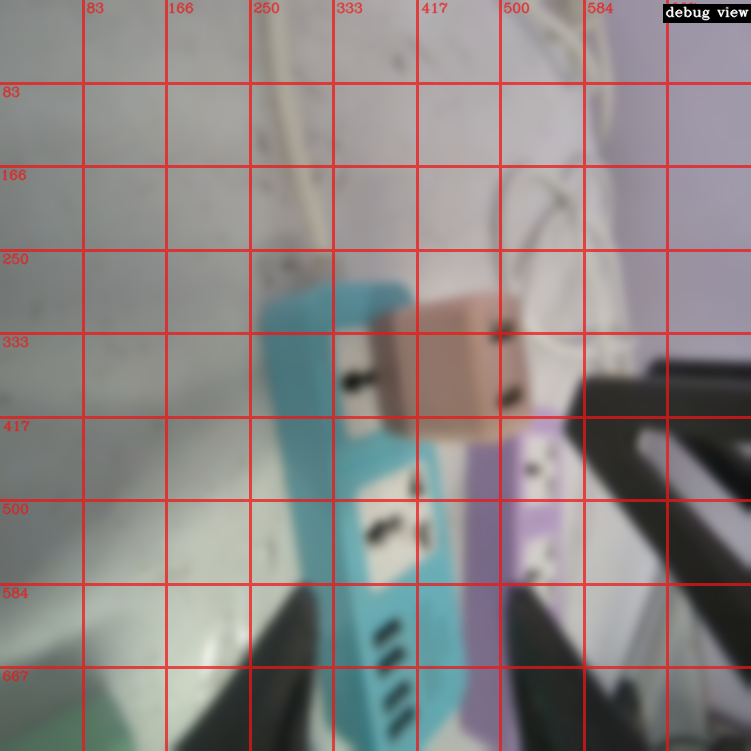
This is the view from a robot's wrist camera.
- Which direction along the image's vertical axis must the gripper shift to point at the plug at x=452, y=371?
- Up.
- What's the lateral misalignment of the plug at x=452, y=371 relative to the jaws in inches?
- Right 0.4 in.
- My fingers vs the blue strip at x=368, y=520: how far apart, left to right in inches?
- Left 0.6 in.
